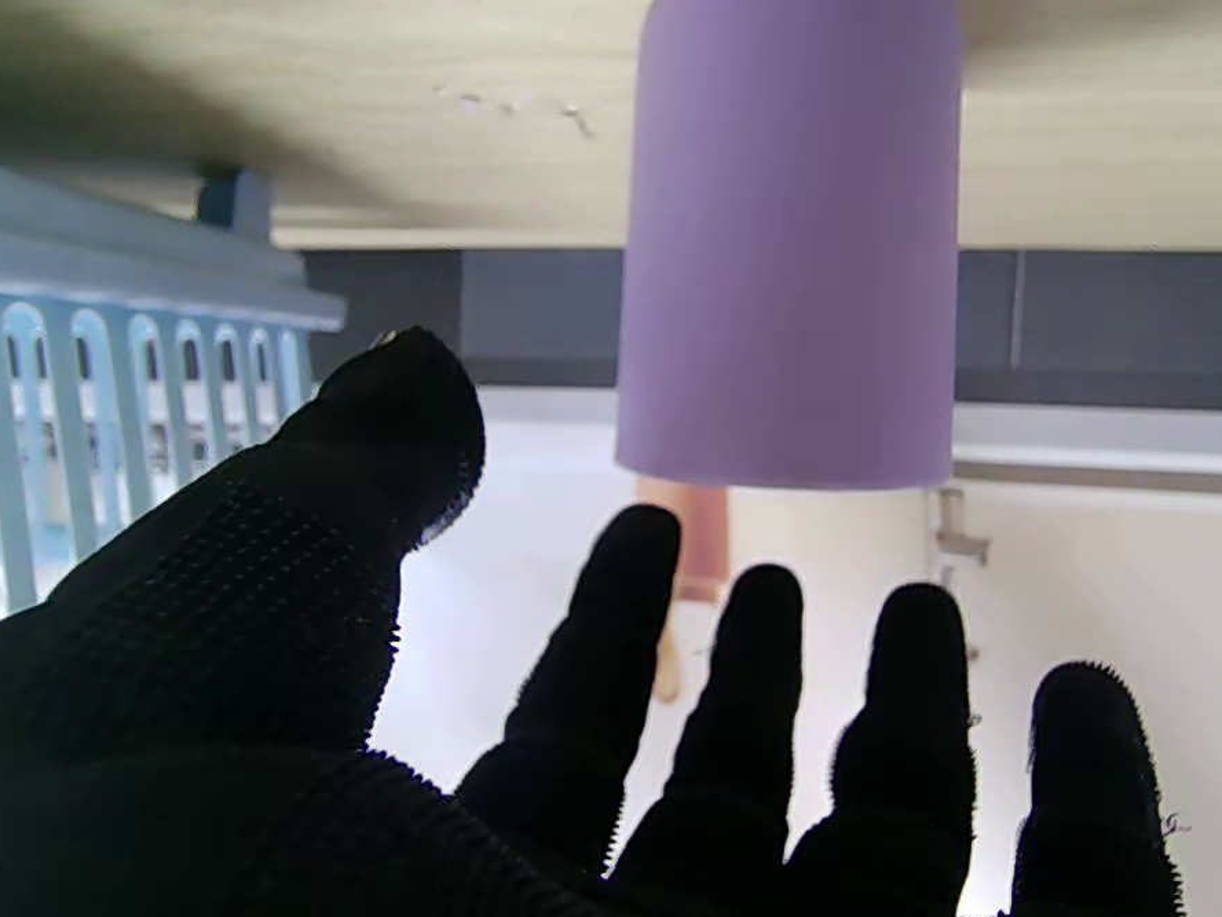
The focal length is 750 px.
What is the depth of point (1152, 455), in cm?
44.6
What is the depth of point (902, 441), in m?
0.13
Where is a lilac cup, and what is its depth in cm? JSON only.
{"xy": [790, 211], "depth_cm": 12.4}
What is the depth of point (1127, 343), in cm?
44.1
